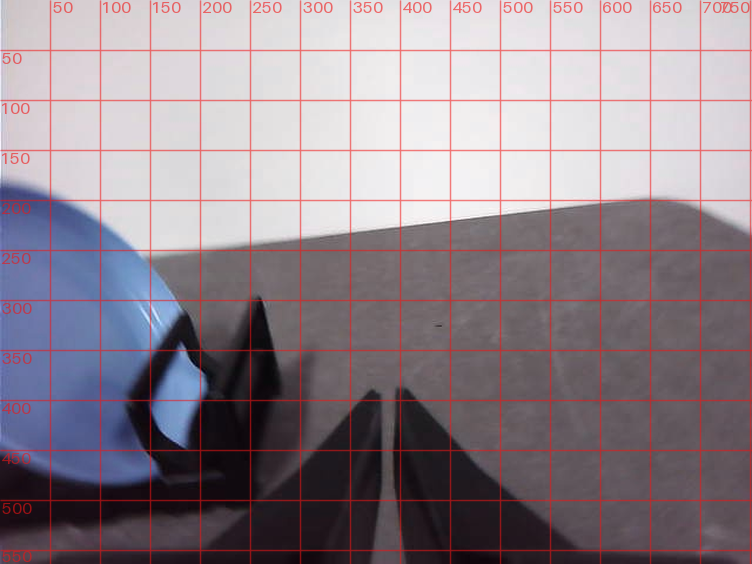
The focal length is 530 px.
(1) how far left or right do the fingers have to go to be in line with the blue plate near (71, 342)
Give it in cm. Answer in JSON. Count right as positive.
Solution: {"right_cm": -19.9}
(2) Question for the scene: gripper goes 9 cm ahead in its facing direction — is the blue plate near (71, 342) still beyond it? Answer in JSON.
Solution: {"estimate": true}
